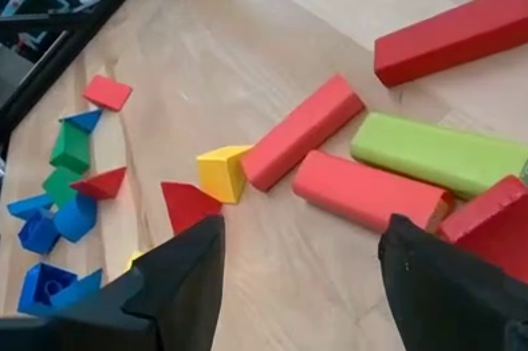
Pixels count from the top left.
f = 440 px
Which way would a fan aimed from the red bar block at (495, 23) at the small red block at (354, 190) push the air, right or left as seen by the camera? left
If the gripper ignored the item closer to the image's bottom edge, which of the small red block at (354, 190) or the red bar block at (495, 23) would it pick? the red bar block
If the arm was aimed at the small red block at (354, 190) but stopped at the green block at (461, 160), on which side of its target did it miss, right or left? right
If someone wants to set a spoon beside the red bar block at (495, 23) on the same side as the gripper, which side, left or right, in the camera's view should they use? left
